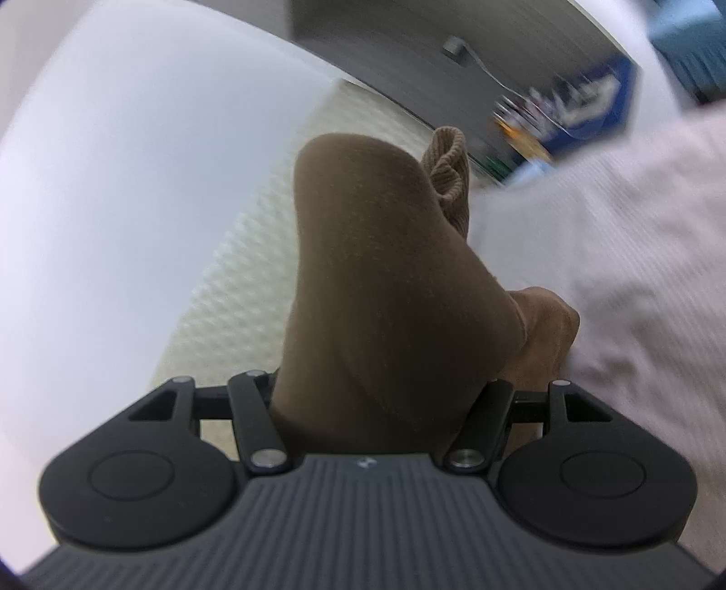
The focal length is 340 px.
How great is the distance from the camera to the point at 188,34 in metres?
0.903

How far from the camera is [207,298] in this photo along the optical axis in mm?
895

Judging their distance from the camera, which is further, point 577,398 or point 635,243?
point 635,243

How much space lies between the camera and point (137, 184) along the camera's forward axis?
3.039ft

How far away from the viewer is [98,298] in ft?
3.000

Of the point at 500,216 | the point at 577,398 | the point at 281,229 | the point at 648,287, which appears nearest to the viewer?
the point at 577,398

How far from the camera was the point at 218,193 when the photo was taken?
3.153ft

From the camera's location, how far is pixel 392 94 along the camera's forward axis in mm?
921

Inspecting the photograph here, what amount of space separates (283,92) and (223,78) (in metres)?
0.245

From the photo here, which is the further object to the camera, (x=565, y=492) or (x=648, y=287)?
(x=648, y=287)

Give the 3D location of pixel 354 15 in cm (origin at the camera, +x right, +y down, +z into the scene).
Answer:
(-5.1, -92.7, 87.6)

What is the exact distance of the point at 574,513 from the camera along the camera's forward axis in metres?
0.038

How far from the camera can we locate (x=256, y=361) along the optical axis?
2.913 feet

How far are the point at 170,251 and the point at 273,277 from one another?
396 mm

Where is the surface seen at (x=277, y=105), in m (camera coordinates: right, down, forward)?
(-0.306, -0.599, 0.973)

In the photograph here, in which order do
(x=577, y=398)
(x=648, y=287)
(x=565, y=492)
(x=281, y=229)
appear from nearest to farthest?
(x=565, y=492) → (x=577, y=398) → (x=648, y=287) → (x=281, y=229)

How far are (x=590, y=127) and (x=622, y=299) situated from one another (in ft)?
1.952

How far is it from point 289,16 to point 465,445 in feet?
3.733

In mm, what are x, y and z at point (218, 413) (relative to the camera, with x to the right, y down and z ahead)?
(-43, 36, 83)

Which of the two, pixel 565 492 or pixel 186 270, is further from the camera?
pixel 186 270

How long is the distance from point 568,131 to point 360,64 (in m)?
0.667

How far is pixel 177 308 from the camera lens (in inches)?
37.42

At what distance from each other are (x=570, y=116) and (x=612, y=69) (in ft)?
0.701
